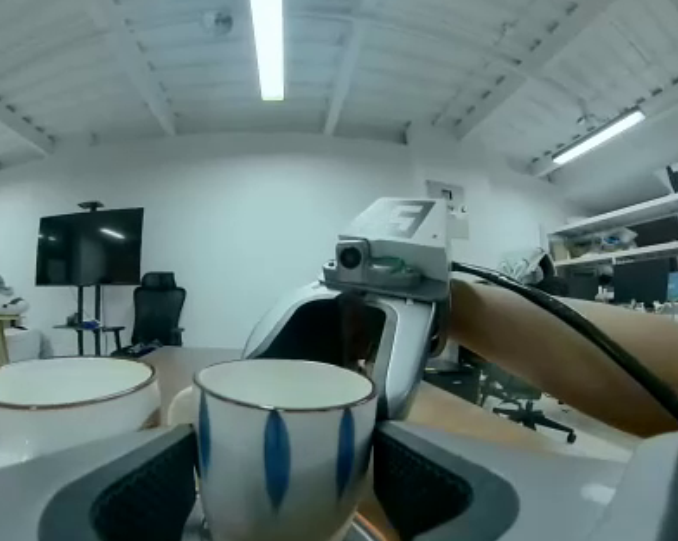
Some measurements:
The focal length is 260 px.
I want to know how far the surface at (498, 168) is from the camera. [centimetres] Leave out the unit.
314.5
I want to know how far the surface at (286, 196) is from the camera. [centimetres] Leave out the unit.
257.1
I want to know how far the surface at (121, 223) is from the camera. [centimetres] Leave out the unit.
179.6
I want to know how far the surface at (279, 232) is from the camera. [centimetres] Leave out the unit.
250.2
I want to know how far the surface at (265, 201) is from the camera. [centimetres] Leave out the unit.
251.2
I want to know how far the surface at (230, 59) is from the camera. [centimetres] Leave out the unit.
180.2
